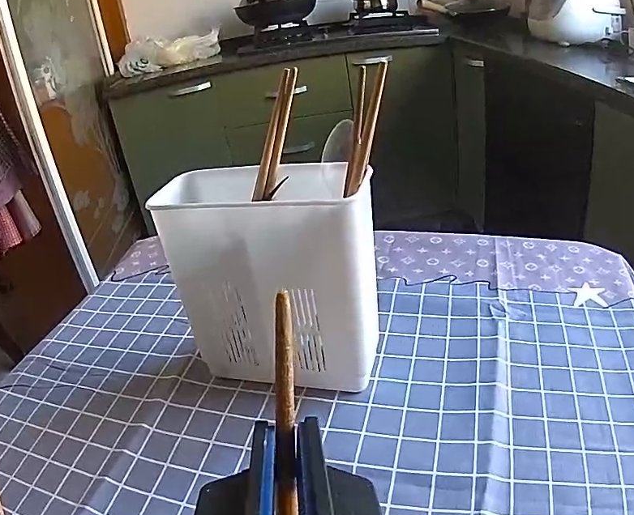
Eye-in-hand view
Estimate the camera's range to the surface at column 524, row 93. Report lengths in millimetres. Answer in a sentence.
From where the picture was taken, the surface at column 524, row 93 is about 1249 mm away.
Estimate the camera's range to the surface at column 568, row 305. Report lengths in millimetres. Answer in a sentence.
From where the picture was taken, the surface at column 568, row 305 is about 418 mm away.
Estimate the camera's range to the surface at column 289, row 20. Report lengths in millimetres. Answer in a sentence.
From where the picture was taken, the surface at column 289, row 20 is about 1801 mm away.
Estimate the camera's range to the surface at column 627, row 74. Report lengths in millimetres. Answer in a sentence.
From where the picture was taken, the surface at column 627, row 74 is about 985 mm away.
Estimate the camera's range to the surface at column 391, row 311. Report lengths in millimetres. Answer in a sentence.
From where the picture was taken, the surface at column 391, row 311 is about 445 mm away.
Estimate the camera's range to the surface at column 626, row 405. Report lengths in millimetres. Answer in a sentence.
From where the picture was taken, the surface at column 626, row 405 is about 309 mm away.
